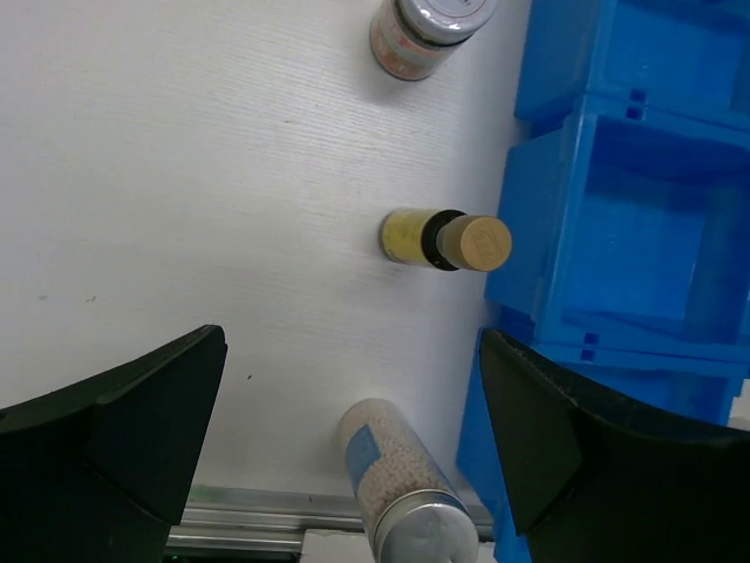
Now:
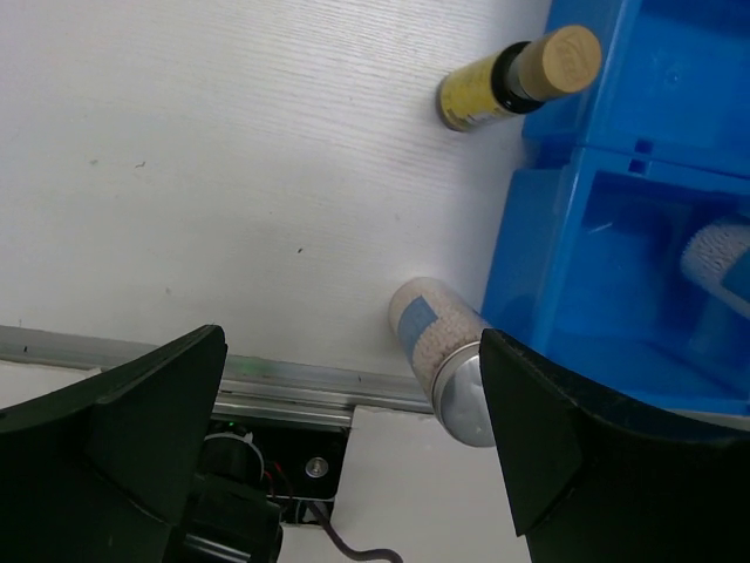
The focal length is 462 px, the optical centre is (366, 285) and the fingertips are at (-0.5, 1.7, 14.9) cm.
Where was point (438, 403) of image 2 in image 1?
[380, 556]
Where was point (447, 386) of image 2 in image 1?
[387, 538]
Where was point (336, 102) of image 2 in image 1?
[285, 238]
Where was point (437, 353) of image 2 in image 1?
[379, 499]
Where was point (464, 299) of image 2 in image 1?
[414, 430]
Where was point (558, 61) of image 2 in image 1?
[474, 246]
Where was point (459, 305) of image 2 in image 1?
[405, 439]
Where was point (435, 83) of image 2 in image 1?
[377, 221]
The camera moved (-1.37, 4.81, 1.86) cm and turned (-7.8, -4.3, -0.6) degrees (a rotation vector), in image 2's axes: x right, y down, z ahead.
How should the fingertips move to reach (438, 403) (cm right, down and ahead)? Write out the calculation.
Match in image 1: (380, 556)
Lens distortion: small
With the camera's turn undone = (380, 556) rotated by (7.8, 4.3, 0.6) degrees = (410, 479)
Disparity in y = 479 - 403 = 76 px
Pixels from centre = 479 - 285 = 194 px
Depth = (focal length × move down - pixels from centre × move ahead) / disparity = (462 × 4.81 - 194 × 1.86) / 76 = (2222.22 - 360.84) / 76 = 1861.38 / 76 = 24.5 cm
Right of the camera = (x - centre x) × depth / focal length = (438 - 366) × 24.5 / 462 = 3.8 cm
Down from the camera = (y - centre y) × depth / focal length = (403 - 285) × 24.5 / 462 = 6.3 cm
From the fingertips = (right, down, depth) - fingertips = (3.8, 6.3, 24.5) - (-0.5, 1.7, 14.9) = (4.3, 4.6, 9.6) cm
Would closing now pinch that exact spot? no
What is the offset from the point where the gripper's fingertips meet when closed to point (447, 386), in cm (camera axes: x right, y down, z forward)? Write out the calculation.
Match in image 1: (387, 538)
Lens distortion: small
With the camera's turn undone = (387, 538) rotated by (7.8, 4.3, 0.6) degrees = (417, 463)
Disparity in y = 463 - 386 = 77 px
Pixels from centre = 463 - 285 = 178 px
Depth = (focal length × move down - pixels from centre × move ahead) / disparity = (462 × 4.81 - 178 × 1.86) / 77 = (2222.22 - 331.08) / 77 = 1891.14 / 77 = 24.6 cm
Right of the camera = (x - centre x) × depth / focal length = (447 - 366) × 24.6 / 462 = 4.3 cm
Down from the camera = (y - centre y) × depth / focal length = (386 - 285) × 24.6 / 462 = 5.4 cm
From the fingertips = (right, down, depth) - fingertips = (4.3, 5.4, 24.6) - (-0.5, 1.7, 14.9) = (4.8, 3.7, 9.7) cm
Would closing now pinch that exact spot? no
